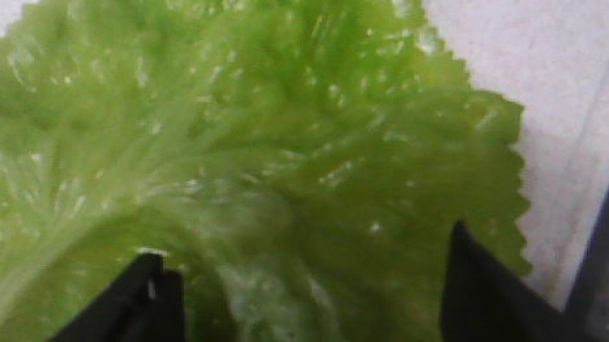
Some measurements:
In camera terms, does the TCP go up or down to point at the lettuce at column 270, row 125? That's a move up.
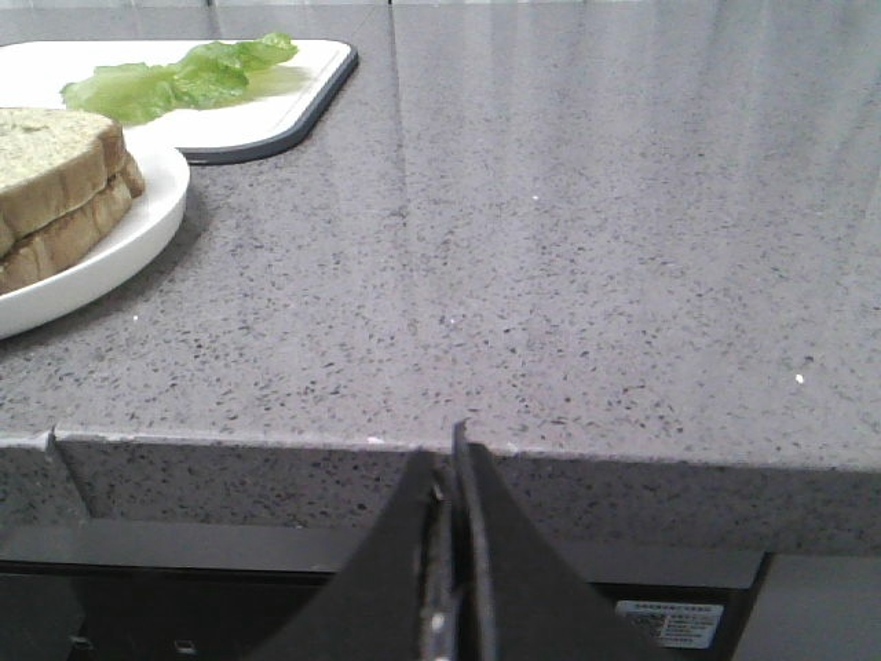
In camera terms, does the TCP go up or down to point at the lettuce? That's a move up.
